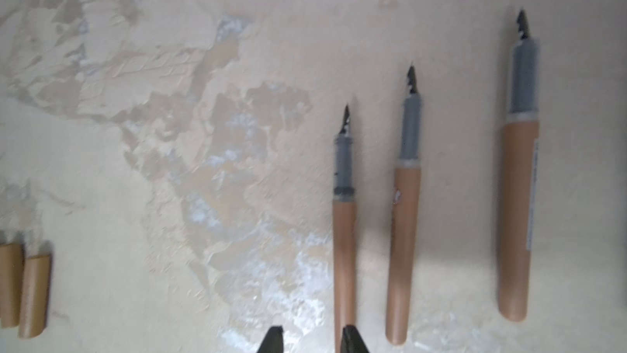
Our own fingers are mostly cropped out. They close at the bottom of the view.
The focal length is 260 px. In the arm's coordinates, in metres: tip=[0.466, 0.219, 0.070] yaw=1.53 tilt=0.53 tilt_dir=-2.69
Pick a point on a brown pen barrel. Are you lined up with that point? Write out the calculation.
Brown pen barrel: at (519, 131)
Where the gripper would land: (332, 298)
Gap right in the picture: about 0.081 m
Gap up in the picture: about 0.074 m
Picture right, in the arm's axes = (cos(yaw), sin(yaw)) = (cos(1.53), sin(1.53)) = (0.041, 0.999)
Picture up, in the arm's axes = (-sin(yaw), cos(yaw)) = (-0.999, 0.041)
Move = gap right * picture right + gap up * picture up = 0.081 * (0.041, 0.999) + 0.074 * (-0.999, 0.041) = (-0.071, 0.084) m
Goal = tip + move = (0.466, 0.219) + (-0.071, 0.084) = (0.395, 0.303) m
Distance to move = sqrt((-0.071)^2 + 0.084^2) = 0.110 m
Lined up (within 0.02 m)? 0.110 >= 0.02, so no
